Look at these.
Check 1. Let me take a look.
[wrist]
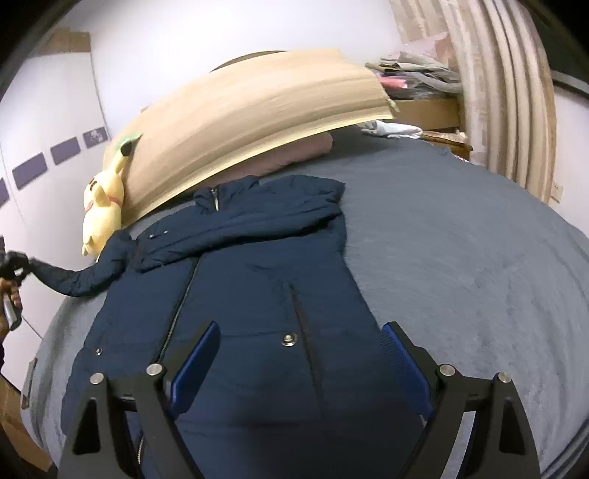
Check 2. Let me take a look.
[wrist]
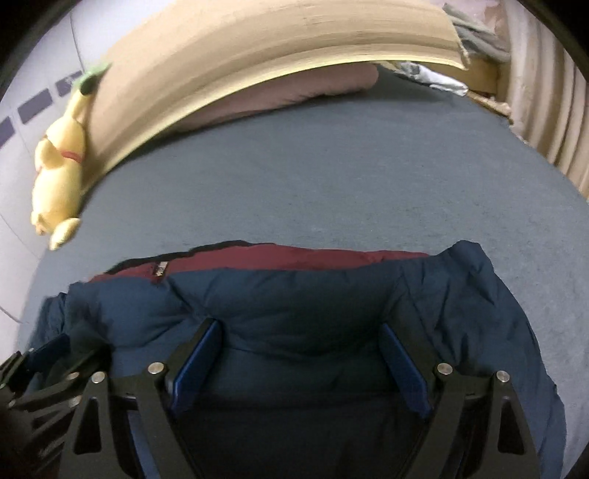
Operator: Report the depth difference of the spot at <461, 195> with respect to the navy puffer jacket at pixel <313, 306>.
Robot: 7.5 centimetres
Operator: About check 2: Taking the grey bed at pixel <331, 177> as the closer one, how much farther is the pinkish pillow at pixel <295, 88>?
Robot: 11.0 centimetres
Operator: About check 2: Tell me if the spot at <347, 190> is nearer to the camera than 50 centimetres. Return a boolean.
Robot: True
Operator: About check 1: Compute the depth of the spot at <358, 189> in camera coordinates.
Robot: 44.7 centimetres
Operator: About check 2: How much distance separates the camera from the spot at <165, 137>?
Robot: 40.5 centimetres
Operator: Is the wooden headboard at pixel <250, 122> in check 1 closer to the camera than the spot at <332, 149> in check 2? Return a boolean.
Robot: False
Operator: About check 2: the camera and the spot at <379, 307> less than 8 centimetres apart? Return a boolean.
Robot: False
